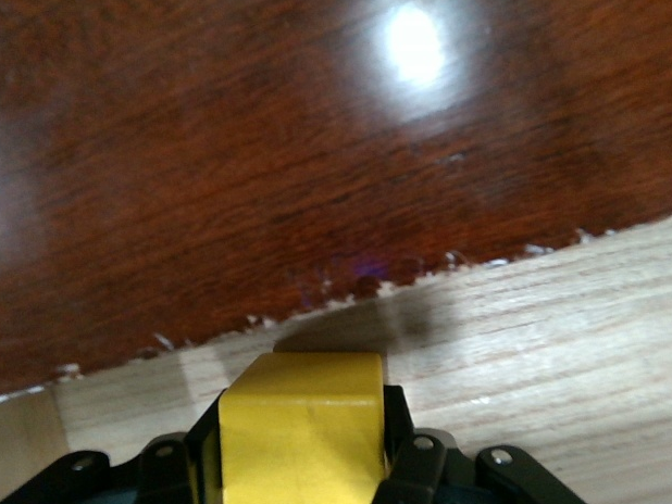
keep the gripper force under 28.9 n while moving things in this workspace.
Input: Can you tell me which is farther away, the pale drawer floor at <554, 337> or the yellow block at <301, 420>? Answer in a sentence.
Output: That's the pale drawer floor.
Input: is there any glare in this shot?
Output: yes, there's a bright white reflection on the glossy dark wood near the top.
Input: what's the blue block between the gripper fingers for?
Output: can't tell what it's for, but it's yellow, not blue
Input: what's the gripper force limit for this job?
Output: the gripper force has to stay under 28.9 n.
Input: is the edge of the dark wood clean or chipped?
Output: it's rough and chipped, with little pale bits along it.
